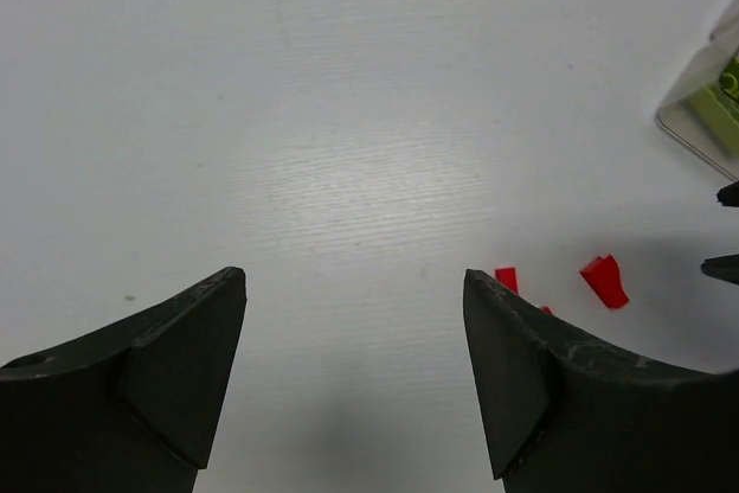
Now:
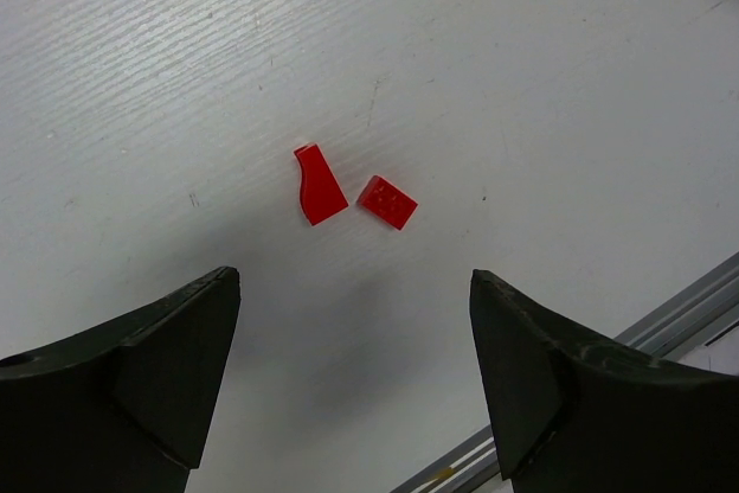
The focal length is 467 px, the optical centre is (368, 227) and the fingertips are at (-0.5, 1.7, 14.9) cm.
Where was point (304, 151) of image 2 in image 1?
[506, 269]
